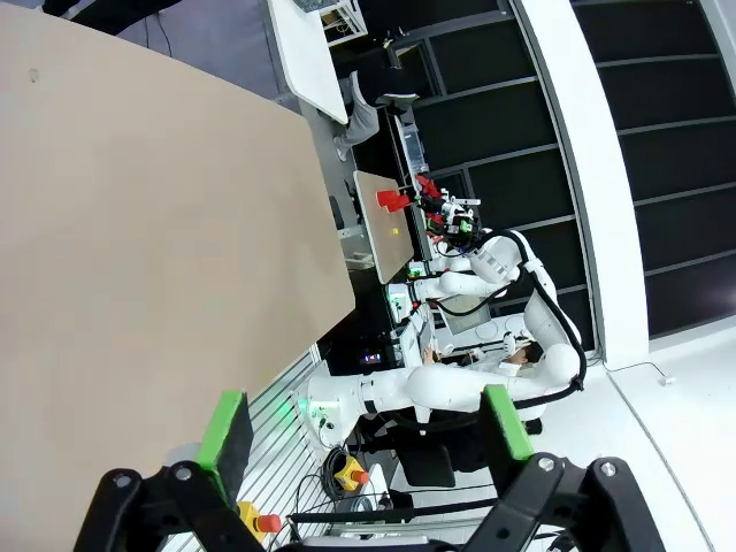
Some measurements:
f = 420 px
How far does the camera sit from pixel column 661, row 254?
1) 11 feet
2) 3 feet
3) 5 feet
1
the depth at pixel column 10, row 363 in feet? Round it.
1 foot.
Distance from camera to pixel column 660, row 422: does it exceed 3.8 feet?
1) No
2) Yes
2
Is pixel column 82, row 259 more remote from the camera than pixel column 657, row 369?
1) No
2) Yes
1
